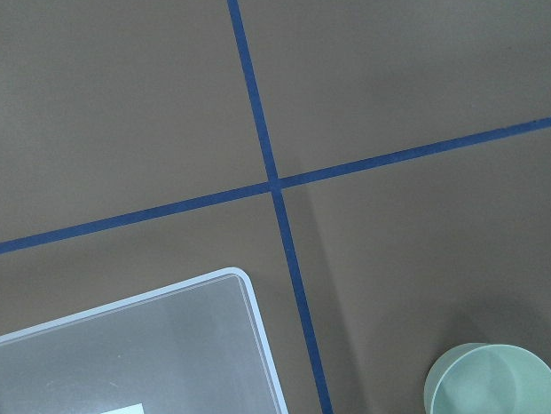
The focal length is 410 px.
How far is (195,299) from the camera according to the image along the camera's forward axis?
395 mm

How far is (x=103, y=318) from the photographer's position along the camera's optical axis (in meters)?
0.391

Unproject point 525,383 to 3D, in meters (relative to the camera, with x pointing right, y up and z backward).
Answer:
(0.239, -0.168, -0.392)

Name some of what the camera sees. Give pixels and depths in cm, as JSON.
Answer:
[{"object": "bowl", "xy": [491, 386], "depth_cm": 39.8}]

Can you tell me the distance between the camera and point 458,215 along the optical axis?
1.339 feet

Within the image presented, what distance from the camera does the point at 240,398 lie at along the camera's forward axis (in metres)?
0.391

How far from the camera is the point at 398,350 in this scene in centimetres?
39.9

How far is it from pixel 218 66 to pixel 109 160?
0.141m

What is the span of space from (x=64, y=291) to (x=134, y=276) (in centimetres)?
6.8

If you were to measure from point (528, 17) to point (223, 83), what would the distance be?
318mm

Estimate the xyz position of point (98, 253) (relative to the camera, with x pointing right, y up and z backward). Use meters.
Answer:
(-0.170, -0.045, -0.394)

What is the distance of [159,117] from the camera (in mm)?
403

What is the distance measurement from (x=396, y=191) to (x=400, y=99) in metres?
0.092

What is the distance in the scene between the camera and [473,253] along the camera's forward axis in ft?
1.334

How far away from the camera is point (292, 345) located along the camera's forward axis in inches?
15.59
